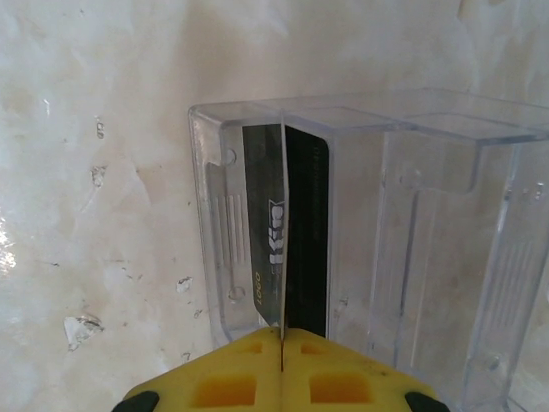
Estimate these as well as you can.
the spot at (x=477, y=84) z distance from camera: 0.168 m
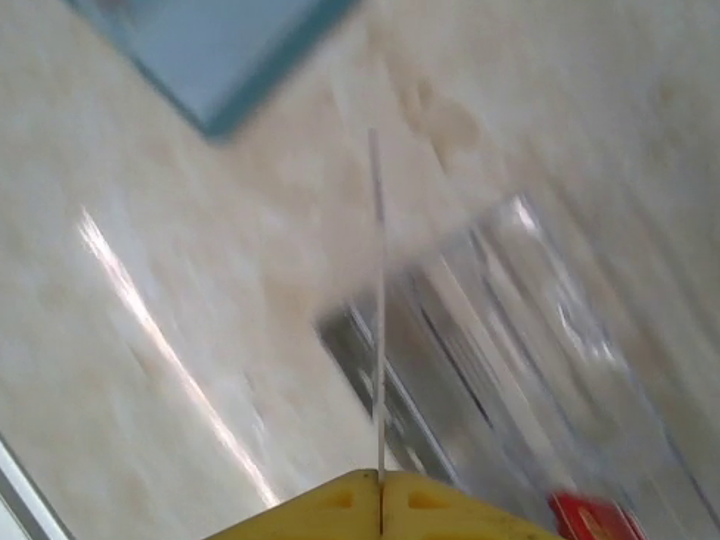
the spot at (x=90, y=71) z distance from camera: 0.297 m
